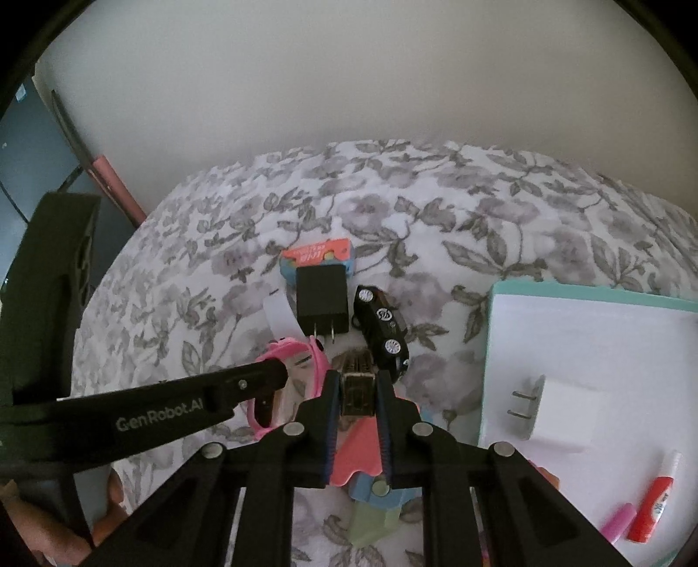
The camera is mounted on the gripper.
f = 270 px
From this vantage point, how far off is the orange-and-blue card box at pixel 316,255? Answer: Roughly 242 mm.
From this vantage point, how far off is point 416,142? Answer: Roughly 352 mm.
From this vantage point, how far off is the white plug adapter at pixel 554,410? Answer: Roughly 114 mm.
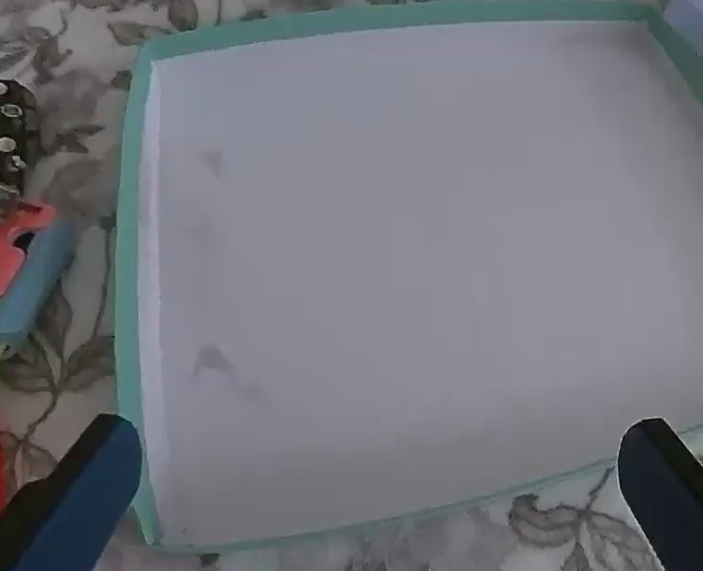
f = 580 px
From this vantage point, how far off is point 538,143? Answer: Roughly 264 mm.
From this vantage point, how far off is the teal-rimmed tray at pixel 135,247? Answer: Roughly 212 mm.
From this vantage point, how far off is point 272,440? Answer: Roughly 202 mm.
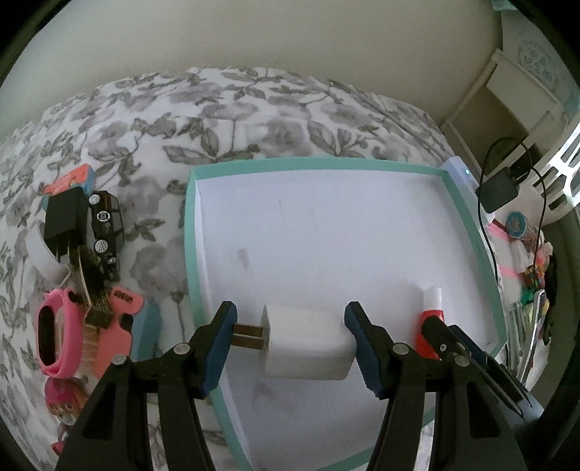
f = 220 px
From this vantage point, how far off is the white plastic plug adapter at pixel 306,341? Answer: Roughly 88 mm.
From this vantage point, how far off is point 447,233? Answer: Roughly 216 mm.
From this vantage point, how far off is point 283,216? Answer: Roughly 177 mm.
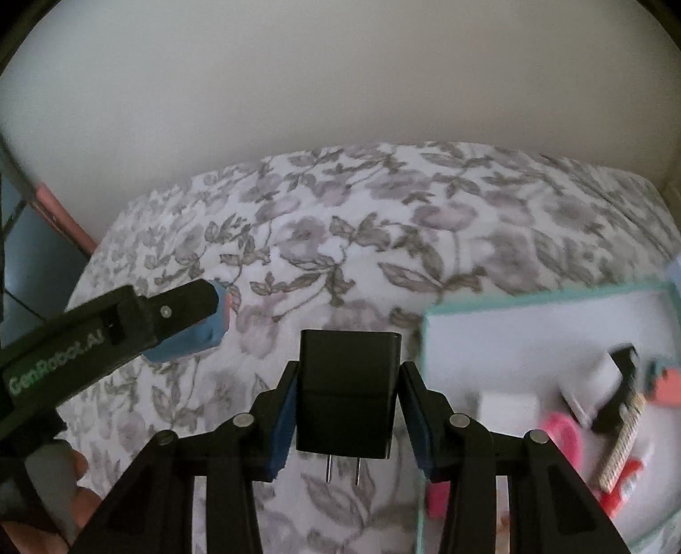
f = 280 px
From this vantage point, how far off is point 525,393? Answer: Roughly 157 mm.
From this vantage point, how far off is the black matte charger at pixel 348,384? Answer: Roughly 100 mm.
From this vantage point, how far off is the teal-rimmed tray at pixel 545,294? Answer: Roughly 167 mm.
